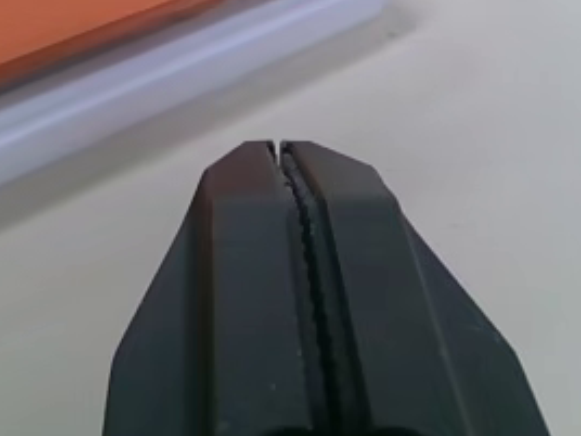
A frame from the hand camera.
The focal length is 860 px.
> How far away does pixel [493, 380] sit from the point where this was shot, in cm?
Around 6.7 cm
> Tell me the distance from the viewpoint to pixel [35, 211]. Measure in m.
Around 0.175 m
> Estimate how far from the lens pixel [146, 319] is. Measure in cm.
Around 7.1 cm
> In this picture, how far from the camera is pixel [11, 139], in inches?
Around 6.6 in
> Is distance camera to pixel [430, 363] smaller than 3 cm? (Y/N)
N
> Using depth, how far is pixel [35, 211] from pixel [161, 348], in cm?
Around 11.6 cm
